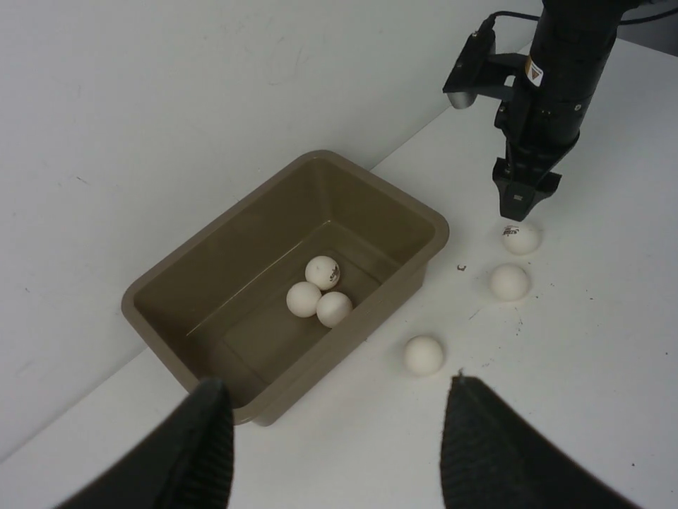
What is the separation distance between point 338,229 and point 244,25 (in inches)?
10.75

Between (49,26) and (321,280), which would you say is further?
(321,280)

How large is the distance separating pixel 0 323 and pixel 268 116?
342mm

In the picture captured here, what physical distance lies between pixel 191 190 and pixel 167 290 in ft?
0.368

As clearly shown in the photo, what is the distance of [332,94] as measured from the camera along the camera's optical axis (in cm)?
75.2

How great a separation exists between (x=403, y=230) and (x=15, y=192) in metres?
0.383

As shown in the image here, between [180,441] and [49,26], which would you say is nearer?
[180,441]

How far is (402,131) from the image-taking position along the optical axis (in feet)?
2.868

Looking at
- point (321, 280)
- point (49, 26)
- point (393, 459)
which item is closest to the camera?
point (49, 26)

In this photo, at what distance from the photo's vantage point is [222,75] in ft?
2.082

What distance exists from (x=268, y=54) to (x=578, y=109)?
1.031ft

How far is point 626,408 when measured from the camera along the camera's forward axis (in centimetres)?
58.4

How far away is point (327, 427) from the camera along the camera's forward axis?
2.065ft

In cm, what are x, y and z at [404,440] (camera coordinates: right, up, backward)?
(6.2, -17.6, -60.5)

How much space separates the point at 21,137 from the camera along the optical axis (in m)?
0.530

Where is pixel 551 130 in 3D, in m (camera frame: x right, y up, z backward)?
(0.173, 0.101, -0.527)

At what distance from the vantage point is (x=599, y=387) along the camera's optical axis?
602 mm

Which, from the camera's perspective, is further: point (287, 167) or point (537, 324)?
point (287, 167)

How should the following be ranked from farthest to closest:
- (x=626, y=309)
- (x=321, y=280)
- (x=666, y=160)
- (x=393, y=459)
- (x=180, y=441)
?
(x=666, y=160)
(x=321, y=280)
(x=626, y=309)
(x=393, y=459)
(x=180, y=441)

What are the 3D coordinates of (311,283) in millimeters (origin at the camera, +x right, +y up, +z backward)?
(-30, -33, -711)

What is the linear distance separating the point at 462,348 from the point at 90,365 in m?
0.407

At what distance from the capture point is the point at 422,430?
0.608 meters

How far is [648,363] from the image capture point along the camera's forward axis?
0.607 metres
